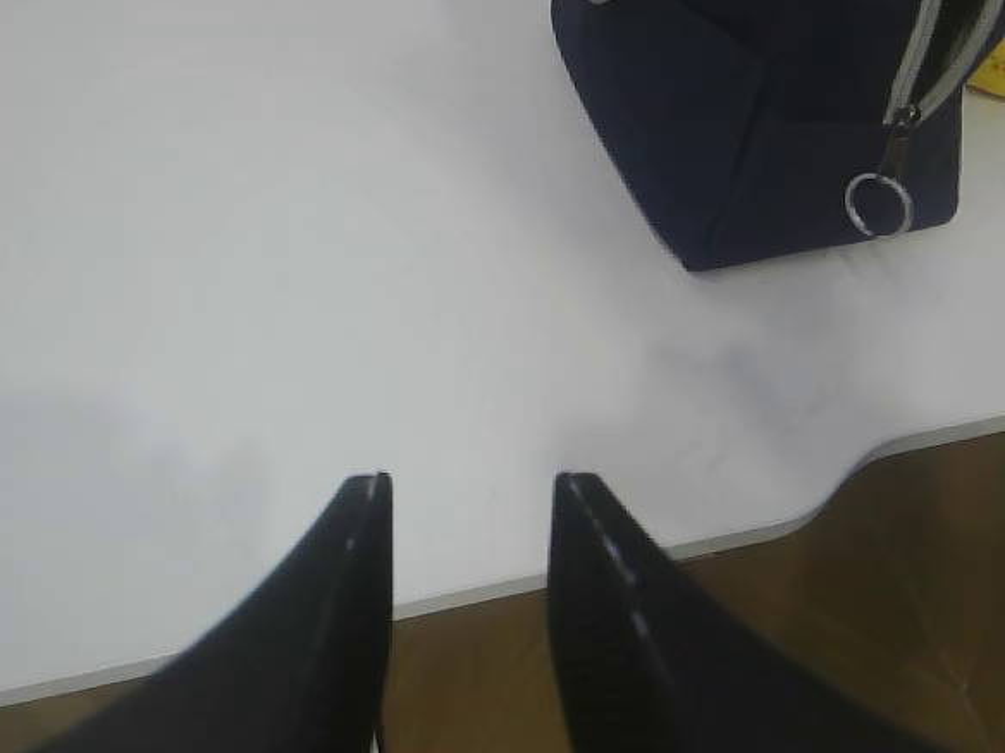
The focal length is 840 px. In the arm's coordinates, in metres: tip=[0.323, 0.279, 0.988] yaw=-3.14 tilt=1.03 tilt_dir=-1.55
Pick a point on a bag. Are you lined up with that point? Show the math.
Bag: at (764, 85)
Going straight down, the gripper lands: below the image
Gap right in the image ≈ 0.111 m
Gap up in the image ≈ 0.223 m
Image right, in the arm's axes = (cos(yaw), sin(yaw)) = (cos(-3.14), sin(-3.14)) = (-1.000, -0.002)
Image up, in the arm's axes = (-sin(yaw), cos(yaw)) = (0.002, -1.000)
Move = gap right · image right + gap up · image up = 0.111 · (-1.000, -0.002) + 0.223 · (0.002, -1.000) = (-0.111, -0.223) m
Goal = tip + move = (0.323, 0.279) + (-0.111, -0.223) = (0.212, 0.056) m
Distance to move = √((-0.111)² + (-0.223)²) = 0.249 m
Lined up (within 0.02 m)? 0.249 ≥ 0.02, so no
